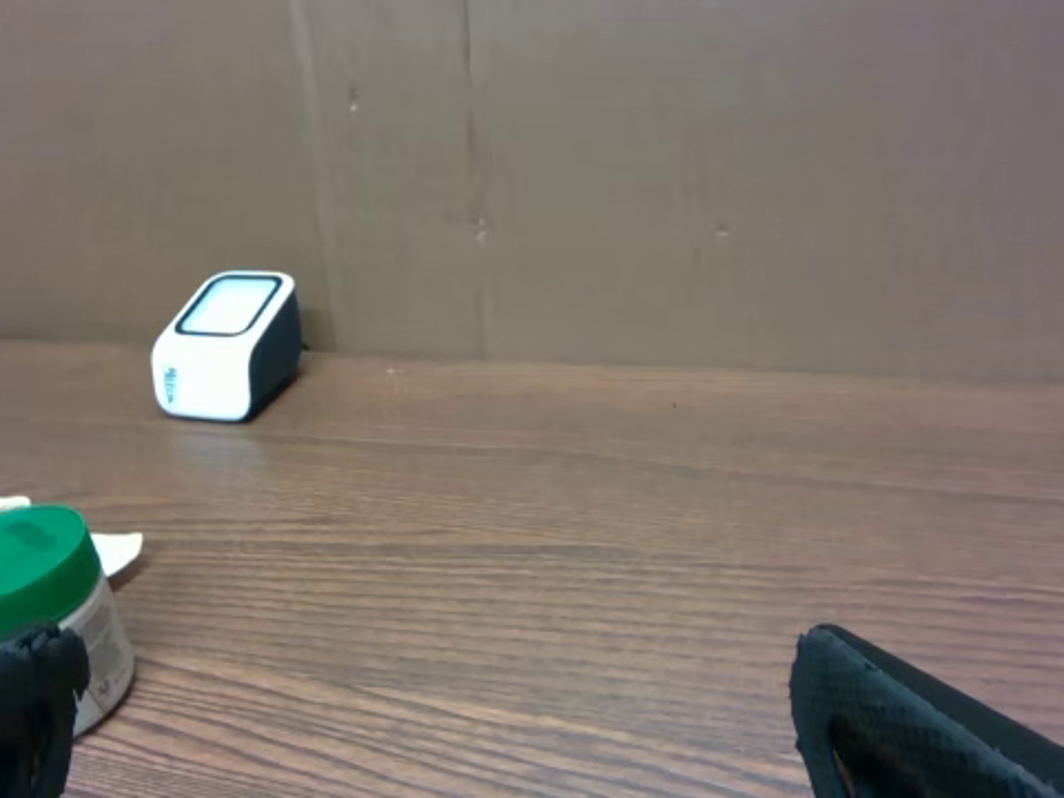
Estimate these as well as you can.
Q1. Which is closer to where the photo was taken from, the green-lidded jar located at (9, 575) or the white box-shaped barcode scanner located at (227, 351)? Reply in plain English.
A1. It looks like the green-lidded jar is nearer.

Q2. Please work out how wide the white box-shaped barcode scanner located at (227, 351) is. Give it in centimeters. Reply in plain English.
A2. Somewhere near 12.0 cm.

